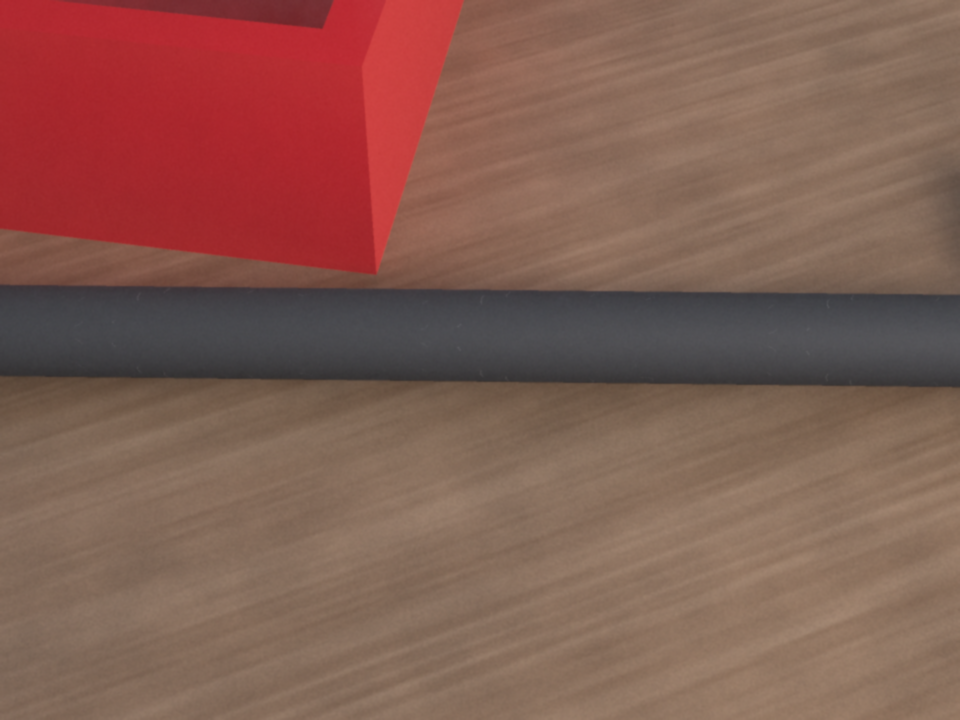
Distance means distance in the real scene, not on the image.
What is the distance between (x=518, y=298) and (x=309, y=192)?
69 mm

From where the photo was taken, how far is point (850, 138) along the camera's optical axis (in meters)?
0.574

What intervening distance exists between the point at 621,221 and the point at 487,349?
0.083 m

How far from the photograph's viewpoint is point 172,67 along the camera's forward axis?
0.491 metres

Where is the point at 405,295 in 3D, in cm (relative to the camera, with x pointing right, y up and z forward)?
(-2.0, 1.7, 49.2)

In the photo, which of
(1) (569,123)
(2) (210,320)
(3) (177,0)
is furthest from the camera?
(3) (177,0)

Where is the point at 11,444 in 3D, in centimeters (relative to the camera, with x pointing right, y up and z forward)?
(-12.4, -2.2, 49.1)

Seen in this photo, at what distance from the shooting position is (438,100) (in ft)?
1.929

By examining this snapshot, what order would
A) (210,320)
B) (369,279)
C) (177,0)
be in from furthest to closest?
(177,0)
(369,279)
(210,320)

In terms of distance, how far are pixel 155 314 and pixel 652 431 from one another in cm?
13.5

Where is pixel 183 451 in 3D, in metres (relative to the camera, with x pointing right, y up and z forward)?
(-0.078, -0.024, 0.489)

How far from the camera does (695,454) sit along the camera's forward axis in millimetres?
487

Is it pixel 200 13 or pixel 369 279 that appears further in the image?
pixel 200 13

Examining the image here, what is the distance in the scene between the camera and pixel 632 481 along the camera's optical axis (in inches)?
18.93

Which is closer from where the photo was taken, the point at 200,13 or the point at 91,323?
the point at 91,323

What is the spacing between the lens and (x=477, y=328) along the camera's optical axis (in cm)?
48.6

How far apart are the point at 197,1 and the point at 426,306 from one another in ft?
0.612

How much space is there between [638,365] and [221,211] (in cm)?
12.9

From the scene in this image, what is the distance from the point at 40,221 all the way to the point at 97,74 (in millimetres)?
64

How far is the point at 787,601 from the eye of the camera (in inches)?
17.89

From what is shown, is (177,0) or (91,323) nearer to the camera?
(91,323)

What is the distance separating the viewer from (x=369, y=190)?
0.511 metres

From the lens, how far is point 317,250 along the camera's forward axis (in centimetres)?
53.1
